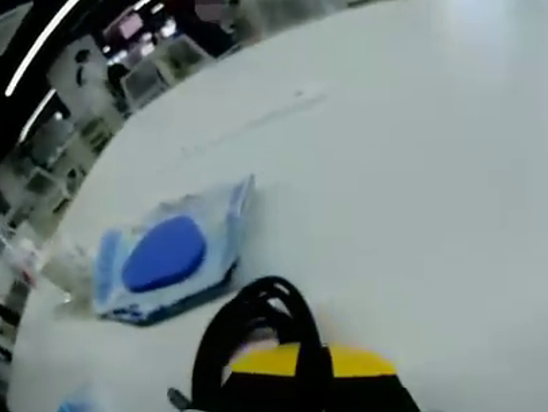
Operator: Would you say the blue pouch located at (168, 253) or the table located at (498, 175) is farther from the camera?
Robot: the blue pouch
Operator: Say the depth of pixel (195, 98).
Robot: 63.0 cm
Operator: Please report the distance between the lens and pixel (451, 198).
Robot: 16.5 cm
